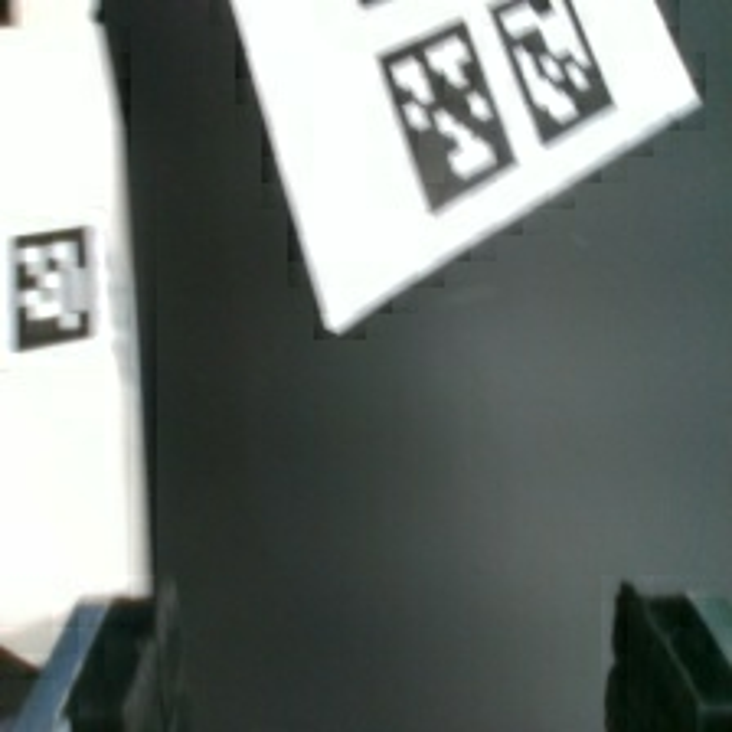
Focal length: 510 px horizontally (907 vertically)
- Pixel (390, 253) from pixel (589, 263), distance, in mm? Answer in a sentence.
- The distance separating pixel (390, 253) and pixel (589, 263) is roughly 90mm.
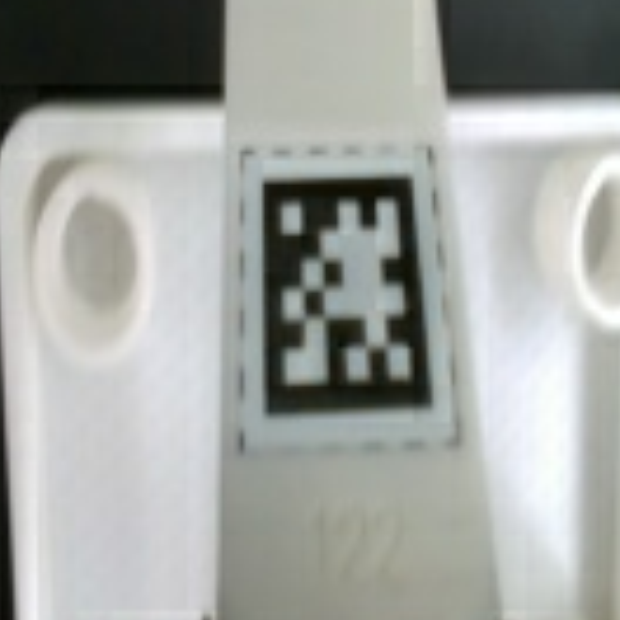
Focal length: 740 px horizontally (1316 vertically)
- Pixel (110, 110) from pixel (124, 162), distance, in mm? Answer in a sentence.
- The distance separating pixel (110, 110) and pixel (124, 162) is roughly 11mm.
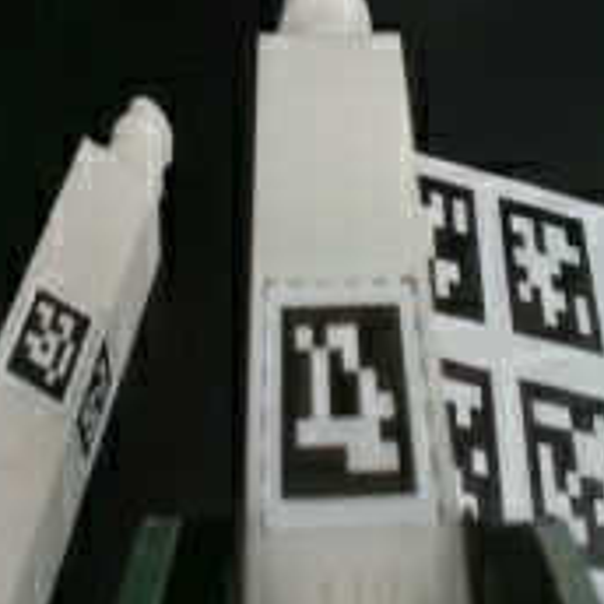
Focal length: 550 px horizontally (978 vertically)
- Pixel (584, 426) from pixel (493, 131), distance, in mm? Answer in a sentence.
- The distance separating pixel (584, 426) and pixel (493, 131) is roughly 104mm.
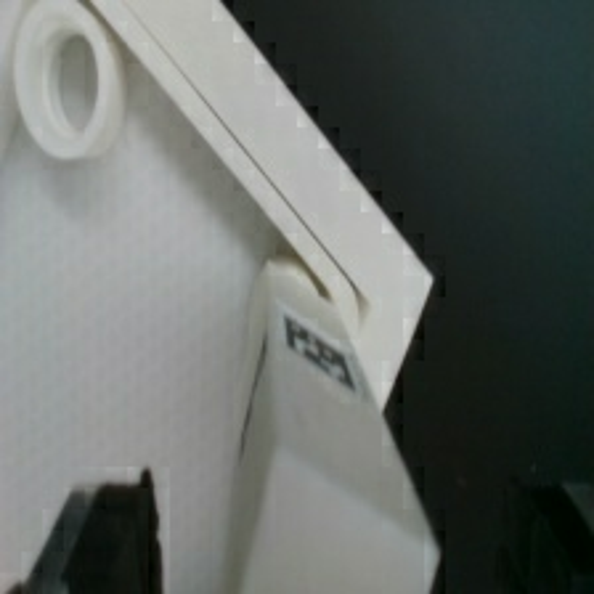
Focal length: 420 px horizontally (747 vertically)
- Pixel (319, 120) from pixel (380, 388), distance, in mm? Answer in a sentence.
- The distance separating pixel (319, 120) and pixel (380, 388) is roughly 75mm.
